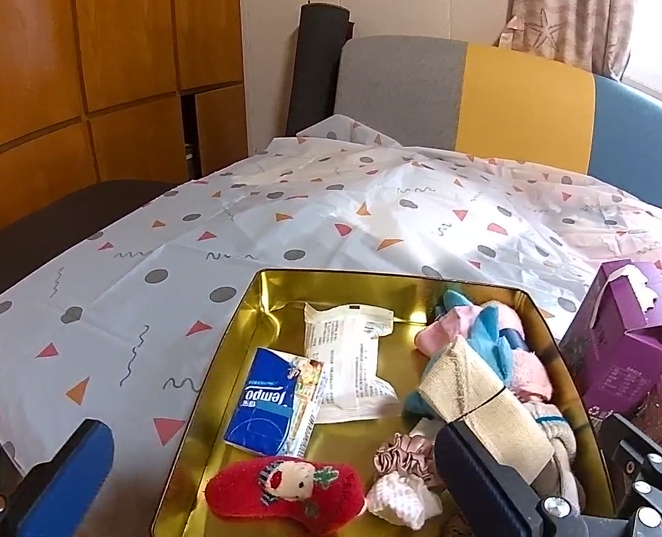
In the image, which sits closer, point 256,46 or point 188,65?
point 188,65

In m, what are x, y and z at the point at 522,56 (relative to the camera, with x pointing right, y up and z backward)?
(0.556, 0.600, -0.870)

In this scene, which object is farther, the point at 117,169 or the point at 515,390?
the point at 117,169

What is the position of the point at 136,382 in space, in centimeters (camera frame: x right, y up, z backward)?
(-17.1, -9.9, -29.9)

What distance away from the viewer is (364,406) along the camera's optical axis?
26.6cm

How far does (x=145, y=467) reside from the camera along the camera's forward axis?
227 mm

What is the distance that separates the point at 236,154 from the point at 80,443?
5.148 feet

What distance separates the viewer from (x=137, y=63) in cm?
93.6

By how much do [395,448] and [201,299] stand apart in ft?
0.915

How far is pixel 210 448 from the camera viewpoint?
0.244m

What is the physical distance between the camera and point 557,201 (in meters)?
0.791

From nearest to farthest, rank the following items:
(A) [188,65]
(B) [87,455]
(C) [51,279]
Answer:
(B) [87,455]
(C) [51,279]
(A) [188,65]

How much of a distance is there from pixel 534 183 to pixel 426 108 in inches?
14.01

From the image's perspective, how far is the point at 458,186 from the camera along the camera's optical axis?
2.192 feet

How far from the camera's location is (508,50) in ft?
2.920

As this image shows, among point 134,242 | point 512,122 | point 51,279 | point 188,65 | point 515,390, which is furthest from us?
point 188,65

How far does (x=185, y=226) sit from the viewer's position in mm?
579

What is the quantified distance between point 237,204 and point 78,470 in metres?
0.588

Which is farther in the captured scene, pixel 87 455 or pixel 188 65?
pixel 188 65

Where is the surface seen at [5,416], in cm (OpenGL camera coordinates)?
(-30.4, -13.5, -24.8)

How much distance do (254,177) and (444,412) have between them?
0.686m

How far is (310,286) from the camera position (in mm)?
387
